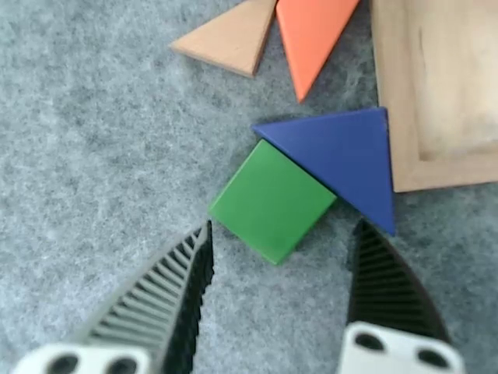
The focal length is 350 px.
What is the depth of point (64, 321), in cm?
15.7
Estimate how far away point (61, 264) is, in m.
0.155
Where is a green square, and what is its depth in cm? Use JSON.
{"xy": [272, 202], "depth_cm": 13.3}
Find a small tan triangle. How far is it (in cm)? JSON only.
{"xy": [229, 42], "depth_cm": 13.1}
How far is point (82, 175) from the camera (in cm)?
15.0
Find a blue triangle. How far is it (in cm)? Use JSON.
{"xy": [341, 148], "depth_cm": 12.9}
